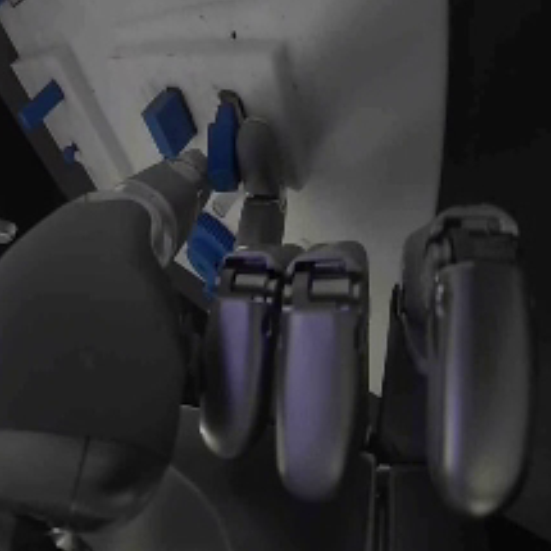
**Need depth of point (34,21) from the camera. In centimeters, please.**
Roughly 19 centimetres from the viewpoint.

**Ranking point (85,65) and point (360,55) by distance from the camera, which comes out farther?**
Point (85,65), I'd say.

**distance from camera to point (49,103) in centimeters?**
21 centimetres from the camera.

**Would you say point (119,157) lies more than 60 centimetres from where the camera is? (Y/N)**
N

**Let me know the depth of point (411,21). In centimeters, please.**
8 centimetres.

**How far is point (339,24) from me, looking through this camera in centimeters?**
10 centimetres, roughly.

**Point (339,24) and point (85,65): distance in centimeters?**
19 centimetres

